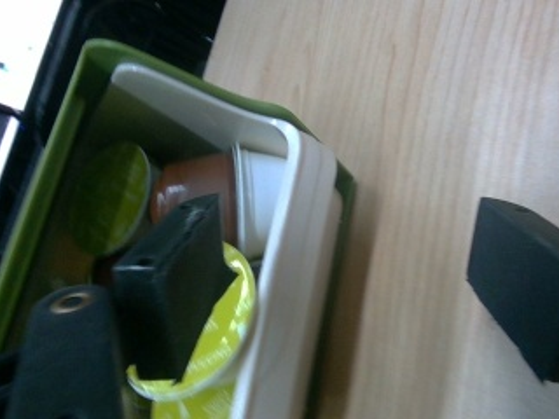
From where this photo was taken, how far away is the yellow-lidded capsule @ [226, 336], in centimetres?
About 12.1 centimetres from the camera.
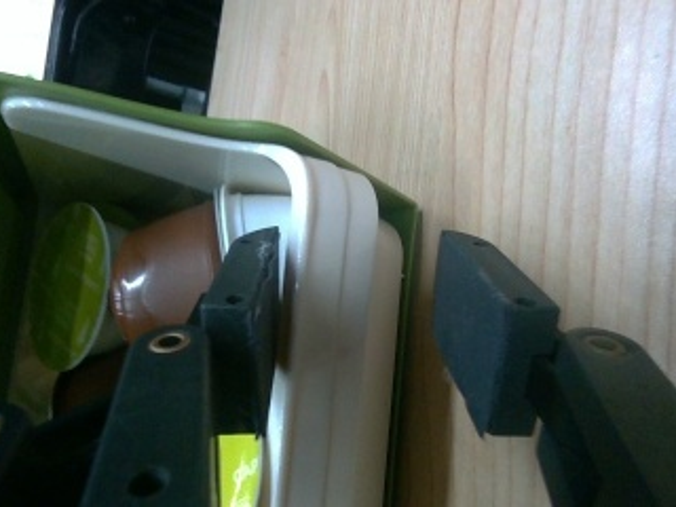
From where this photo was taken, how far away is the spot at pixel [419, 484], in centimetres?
About 14.3 centimetres from the camera.
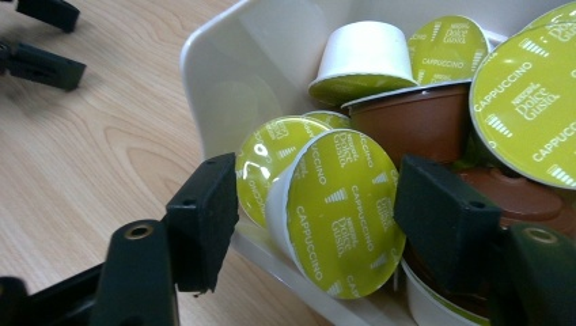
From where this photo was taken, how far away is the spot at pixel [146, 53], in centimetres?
About 25.8 centimetres from the camera.
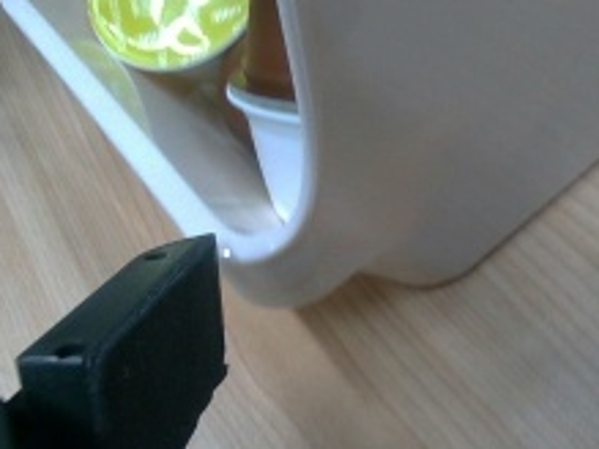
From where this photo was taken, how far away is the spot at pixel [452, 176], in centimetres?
About 11.9 centimetres from the camera.
